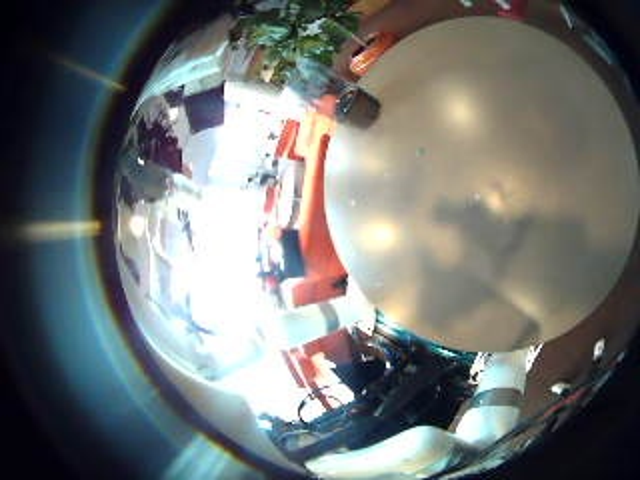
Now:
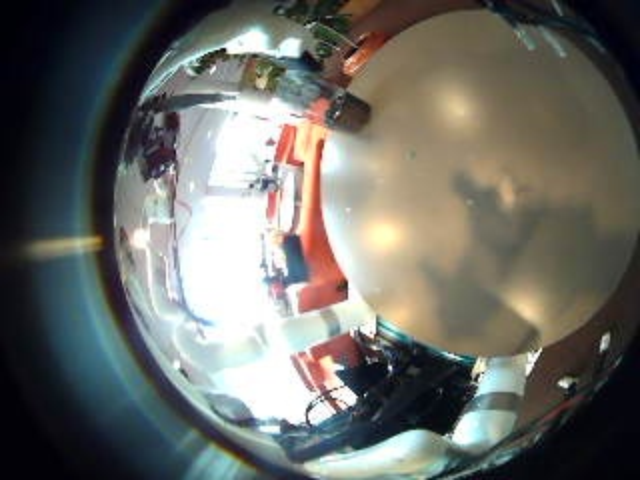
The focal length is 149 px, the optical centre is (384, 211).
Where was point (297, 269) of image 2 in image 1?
[293, 263]
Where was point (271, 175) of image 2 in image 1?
[270, 169]
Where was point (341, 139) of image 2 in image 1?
[347, 134]
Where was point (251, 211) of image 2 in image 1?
[249, 204]
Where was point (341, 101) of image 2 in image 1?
[352, 95]
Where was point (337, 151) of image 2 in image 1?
[343, 145]
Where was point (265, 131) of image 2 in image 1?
[266, 125]
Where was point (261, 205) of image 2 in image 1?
[258, 198]
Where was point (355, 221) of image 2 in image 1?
[358, 216]
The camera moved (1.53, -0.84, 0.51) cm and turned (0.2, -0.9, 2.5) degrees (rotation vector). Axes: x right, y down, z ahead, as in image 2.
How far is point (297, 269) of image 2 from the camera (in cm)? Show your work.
Match in image 1: (293, 263)
Lens distortion: too large to triangulate
Depth by eye: about 90.1 cm
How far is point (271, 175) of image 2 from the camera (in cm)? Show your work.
Match in image 1: (270, 169)
Lens distortion: too large to triangulate
Depth by eye: about 408.5 cm
